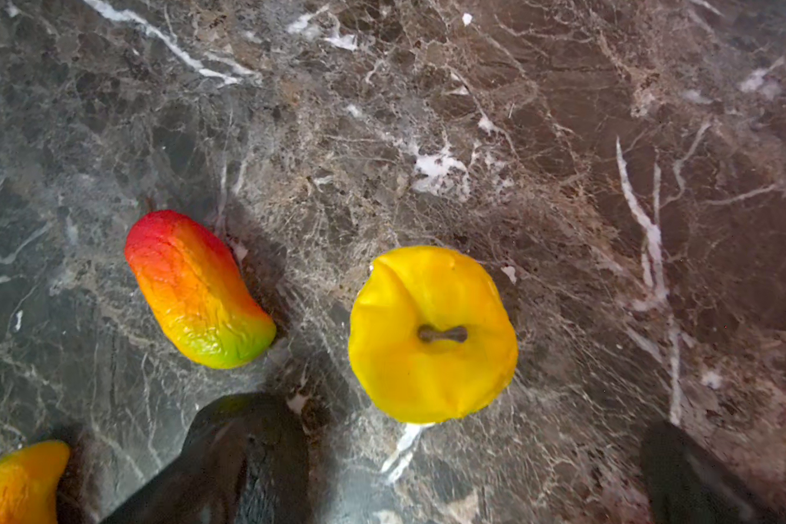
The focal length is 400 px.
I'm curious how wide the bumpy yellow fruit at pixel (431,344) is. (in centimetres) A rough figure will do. Roughly 6 centimetres.
